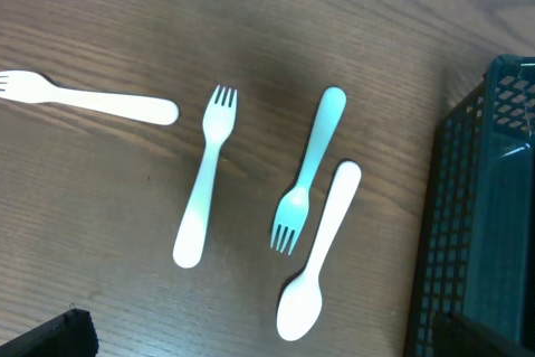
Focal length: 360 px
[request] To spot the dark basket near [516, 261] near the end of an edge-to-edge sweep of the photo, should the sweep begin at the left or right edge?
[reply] left
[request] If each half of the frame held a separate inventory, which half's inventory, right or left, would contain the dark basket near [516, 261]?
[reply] right
